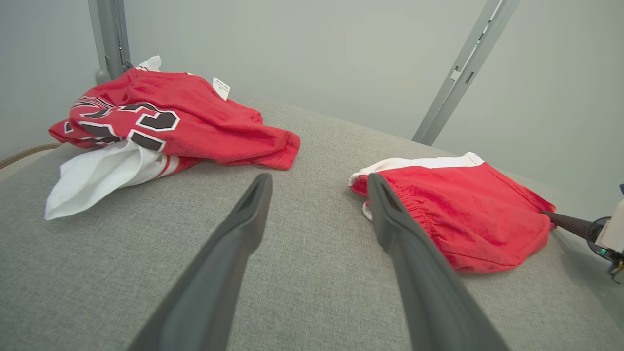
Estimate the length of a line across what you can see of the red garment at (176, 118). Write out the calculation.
Real size ≈ 24.3 cm
Edges: (79, 99), (300, 143)
Apparent size = √((300 - 79)² + (143 - 99)²) = 225 px
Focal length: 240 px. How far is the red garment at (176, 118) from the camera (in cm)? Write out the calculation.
Depth = focal length × real size / apparent size = 240 × 24.3 / 225 = 25.9 cm
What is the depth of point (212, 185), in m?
0.244
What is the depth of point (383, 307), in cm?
19.1
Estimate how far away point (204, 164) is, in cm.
26.4
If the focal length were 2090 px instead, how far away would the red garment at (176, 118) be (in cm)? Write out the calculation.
Depth = focal length × real size / apparent size = 2090 × 24.3 / 225 = 225.7 cm
